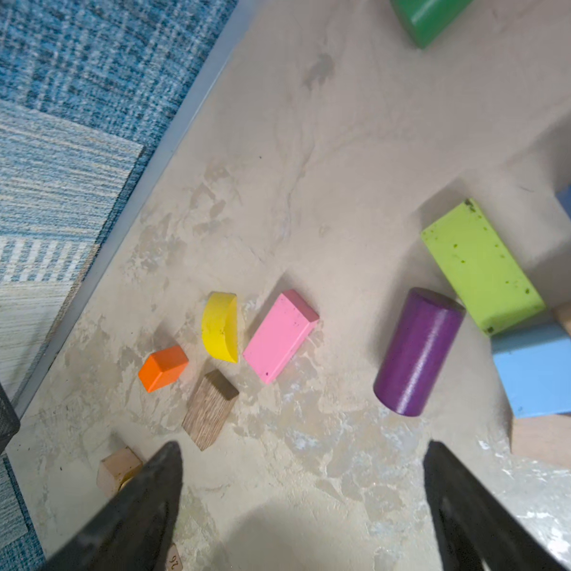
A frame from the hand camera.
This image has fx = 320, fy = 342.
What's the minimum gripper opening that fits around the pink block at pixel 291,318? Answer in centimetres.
3.1 centimetres.

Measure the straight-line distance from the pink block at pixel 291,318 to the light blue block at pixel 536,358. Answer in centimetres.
13.3 centimetres.

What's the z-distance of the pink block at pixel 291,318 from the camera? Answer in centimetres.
21.6 centimetres.

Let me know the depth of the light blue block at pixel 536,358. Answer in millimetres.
138 millimetres.

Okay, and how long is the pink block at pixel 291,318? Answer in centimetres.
6.2 centimetres.

